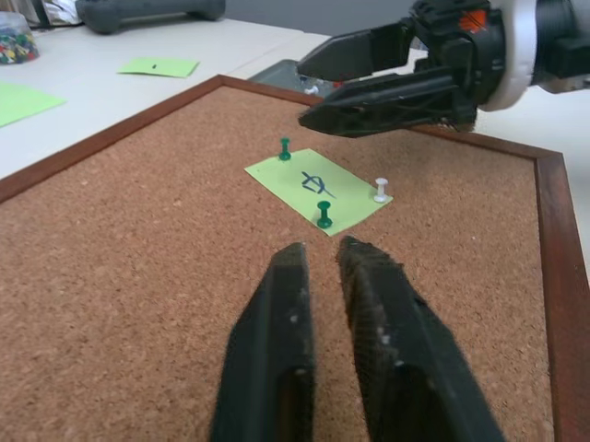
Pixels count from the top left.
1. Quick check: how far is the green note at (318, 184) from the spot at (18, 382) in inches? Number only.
6.3
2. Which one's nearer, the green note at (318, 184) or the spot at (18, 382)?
spot at (18, 382)
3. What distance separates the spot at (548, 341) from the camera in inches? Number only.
5.5
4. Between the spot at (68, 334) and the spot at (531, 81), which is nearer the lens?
spot at (68, 334)
